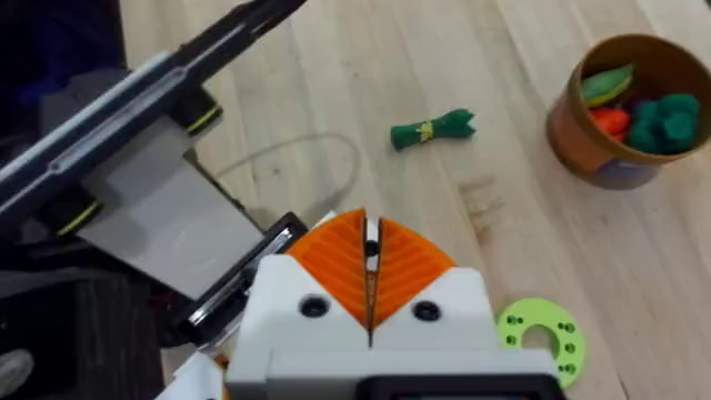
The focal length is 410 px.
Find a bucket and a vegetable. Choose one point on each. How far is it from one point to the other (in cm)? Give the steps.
Bucket: pixel (622, 106), depth ≈ 45.8 cm
Vegetable: pixel (433, 129), depth ≈ 47.6 cm
Gap across the image ≈ 21.2 cm
Depth gap = 47.6 − 45.8 = 1.8 cm
Straight-line distance = √(gap across the image² + depth gap²) = √(21.2² + 1.8²) = 21.3 cm
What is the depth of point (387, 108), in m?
0.507
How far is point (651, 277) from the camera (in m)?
0.441
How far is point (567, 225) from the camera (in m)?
0.460
